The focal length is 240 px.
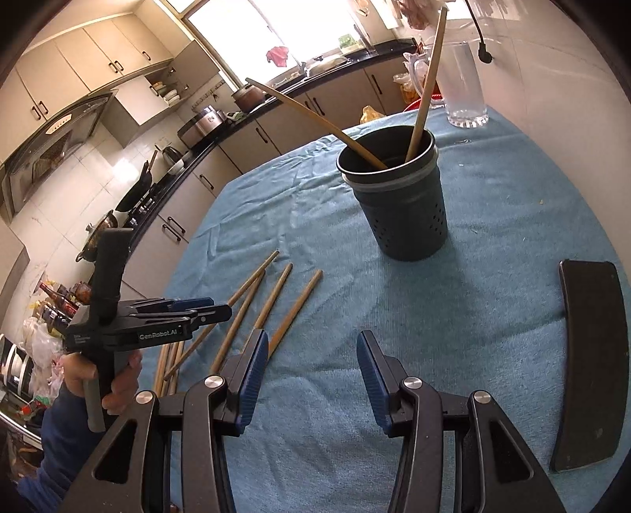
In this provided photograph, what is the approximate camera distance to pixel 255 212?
0.42 metres

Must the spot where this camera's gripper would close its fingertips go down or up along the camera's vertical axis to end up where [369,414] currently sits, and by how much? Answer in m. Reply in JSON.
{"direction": "down", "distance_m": 0.065}

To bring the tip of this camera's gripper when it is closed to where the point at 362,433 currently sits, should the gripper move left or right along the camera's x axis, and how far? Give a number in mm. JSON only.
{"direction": "right", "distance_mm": 36}

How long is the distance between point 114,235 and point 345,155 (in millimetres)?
203

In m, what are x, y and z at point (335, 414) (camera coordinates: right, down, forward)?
(0.018, 0.107, 0.160)

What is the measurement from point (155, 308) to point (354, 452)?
24.2cm

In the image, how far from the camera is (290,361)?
0.685 ft

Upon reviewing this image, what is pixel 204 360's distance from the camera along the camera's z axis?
263 millimetres

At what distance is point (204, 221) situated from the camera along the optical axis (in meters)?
0.55

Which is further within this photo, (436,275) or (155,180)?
(155,180)

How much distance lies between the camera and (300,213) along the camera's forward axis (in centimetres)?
34.5

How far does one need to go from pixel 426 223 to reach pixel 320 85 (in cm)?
133.5

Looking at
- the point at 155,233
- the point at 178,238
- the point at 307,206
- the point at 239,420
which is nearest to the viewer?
the point at 239,420

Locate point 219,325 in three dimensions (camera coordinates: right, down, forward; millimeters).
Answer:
(-115, 67, 287)

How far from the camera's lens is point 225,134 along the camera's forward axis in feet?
4.55

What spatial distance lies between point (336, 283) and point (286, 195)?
228 millimetres

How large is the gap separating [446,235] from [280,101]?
1404 millimetres

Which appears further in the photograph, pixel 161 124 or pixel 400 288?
pixel 161 124

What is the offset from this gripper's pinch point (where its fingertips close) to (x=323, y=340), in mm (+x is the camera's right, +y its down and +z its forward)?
(10, 23, 77)

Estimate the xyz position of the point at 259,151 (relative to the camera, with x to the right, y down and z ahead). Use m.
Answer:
(-0.346, -0.823, 1.468)

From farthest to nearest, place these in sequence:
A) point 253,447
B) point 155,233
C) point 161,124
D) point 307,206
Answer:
point 161,124
point 155,233
point 307,206
point 253,447

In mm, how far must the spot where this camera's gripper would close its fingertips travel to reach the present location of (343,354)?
72

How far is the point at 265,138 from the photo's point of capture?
4.536 ft

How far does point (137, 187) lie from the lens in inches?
41.56

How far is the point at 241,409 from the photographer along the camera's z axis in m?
0.07

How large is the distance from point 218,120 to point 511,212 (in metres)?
1.78

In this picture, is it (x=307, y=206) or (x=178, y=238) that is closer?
(x=307, y=206)
